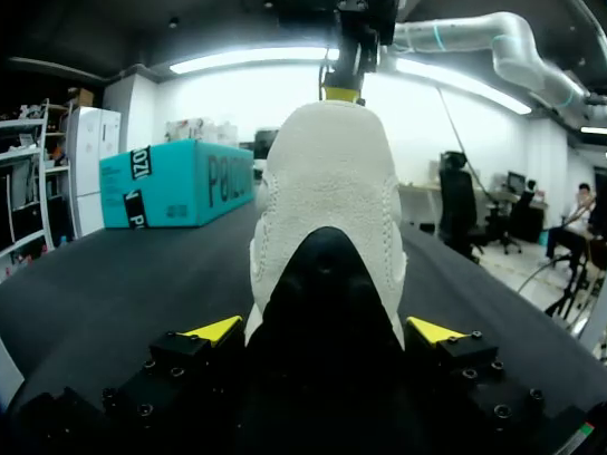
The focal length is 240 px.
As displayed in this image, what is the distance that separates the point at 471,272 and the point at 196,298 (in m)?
0.272

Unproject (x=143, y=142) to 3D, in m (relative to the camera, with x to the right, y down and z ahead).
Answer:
(-2.513, -1.336, 2.875)

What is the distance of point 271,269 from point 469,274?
0.224m

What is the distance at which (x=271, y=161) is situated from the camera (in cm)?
8.5

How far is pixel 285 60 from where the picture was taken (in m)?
2.809

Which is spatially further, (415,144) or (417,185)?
(415,144)

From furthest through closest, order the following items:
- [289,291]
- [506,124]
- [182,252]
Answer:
1. [506,124]
2. [182,252]
3. [289,291]

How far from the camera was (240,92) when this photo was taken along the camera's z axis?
115.35 inches

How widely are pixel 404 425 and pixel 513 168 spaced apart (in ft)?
16.210

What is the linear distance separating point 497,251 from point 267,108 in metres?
3.735

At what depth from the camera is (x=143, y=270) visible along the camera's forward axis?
21.4 centimetres

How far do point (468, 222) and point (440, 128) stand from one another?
80.79 inches

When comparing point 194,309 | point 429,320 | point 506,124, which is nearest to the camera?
point 429,320

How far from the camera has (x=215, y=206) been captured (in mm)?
466

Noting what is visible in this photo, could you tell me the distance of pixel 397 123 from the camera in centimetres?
293.8

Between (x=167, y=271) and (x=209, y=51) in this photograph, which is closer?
(x=167, y=271)

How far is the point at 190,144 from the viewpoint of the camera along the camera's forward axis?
0.356 metres

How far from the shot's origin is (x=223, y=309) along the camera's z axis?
158 mm

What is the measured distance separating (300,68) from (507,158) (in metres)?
3.839

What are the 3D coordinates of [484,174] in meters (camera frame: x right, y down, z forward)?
(3.001, -0.941, 3.025)

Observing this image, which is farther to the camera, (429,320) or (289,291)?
(429,320)

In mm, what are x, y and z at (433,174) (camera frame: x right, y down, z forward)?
(1908, -813, 3061)

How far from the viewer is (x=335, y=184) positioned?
0.252ft
